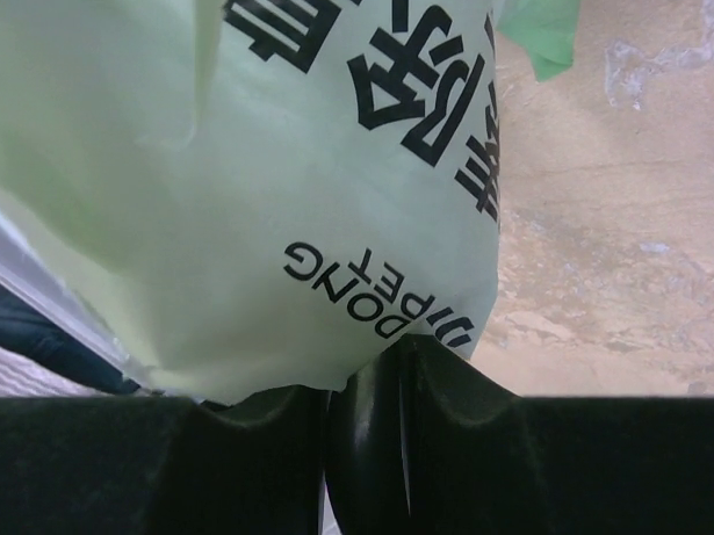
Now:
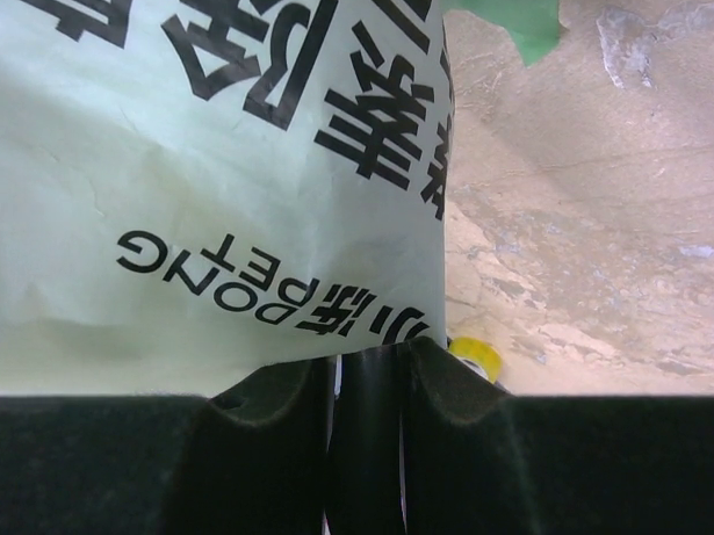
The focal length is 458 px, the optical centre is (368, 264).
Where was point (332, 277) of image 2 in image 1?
moved
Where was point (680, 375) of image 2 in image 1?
[623, 352]
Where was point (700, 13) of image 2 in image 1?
[688, 54]
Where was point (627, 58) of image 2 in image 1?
[625, 84]
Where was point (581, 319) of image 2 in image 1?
[546, 307]
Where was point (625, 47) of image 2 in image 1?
[624, 74]
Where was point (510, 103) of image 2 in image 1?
[516, 113]
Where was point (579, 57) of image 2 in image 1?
[585, 79]
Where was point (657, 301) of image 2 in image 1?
[614, 289]
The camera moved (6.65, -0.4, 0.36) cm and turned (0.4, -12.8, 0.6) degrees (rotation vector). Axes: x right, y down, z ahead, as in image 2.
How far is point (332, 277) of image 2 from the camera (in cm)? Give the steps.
Match in image 1: it moved, so can't triangulate
Depth ≈ 7.5 cm
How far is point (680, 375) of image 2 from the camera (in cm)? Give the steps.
Match in image 1: (623, 352)
Lens distortion: small
With the camera's turn undone = (623, 352) rotated by (-0.4, 12.8, -0.6) degrees = (781, 367)
Shift in x = 781 - 680 = 101 px
Pixels from centre = 781 - 368 = 413 px
Depth = (focal length · move right - pixels from centre · move ahead) / shift = (458 · 6.65 - 413 · 0.36) / 101 = (3045.7 - 148.68) / 101 = 2897.02 / 101 = 28.7 cm
